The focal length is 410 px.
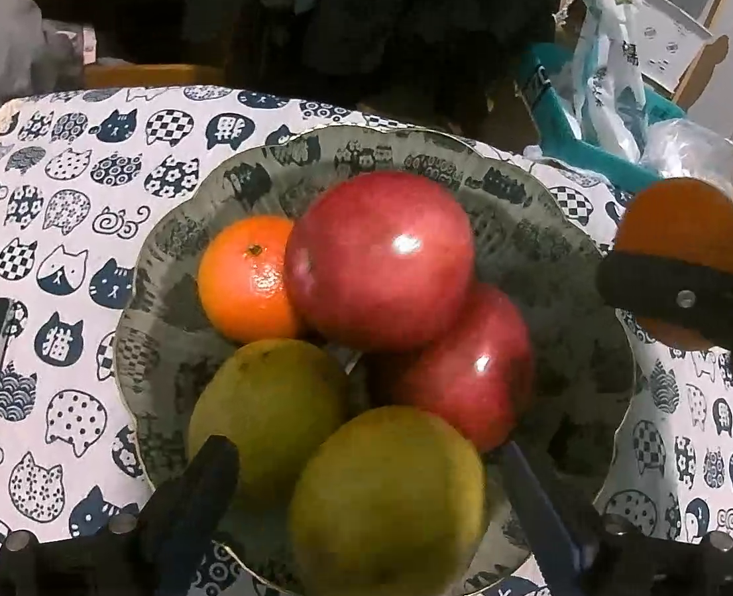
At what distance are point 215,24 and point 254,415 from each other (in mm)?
508

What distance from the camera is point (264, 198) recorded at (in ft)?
0.828

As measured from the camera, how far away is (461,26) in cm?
44.4

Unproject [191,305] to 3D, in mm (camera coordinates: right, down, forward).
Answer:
(-99, 3, 216)

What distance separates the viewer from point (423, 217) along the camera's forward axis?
0.131m

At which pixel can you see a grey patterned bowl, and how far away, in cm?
(557, 254), 22.0 cm

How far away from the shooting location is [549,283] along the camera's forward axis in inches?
8.68

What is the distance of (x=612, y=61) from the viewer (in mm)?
376

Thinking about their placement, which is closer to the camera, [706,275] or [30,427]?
[706,275]

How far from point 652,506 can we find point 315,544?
195 mm

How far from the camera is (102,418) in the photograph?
176 mm

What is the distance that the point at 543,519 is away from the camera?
77mm

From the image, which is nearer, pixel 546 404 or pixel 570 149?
pixel 546 404

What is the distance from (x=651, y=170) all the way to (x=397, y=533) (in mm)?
562

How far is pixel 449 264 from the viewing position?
13.3cm

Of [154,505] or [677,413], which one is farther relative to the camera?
[677,413]

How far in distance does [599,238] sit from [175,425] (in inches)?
11.30

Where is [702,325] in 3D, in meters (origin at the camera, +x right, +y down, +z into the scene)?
(0.090, 0.005, 0.082)
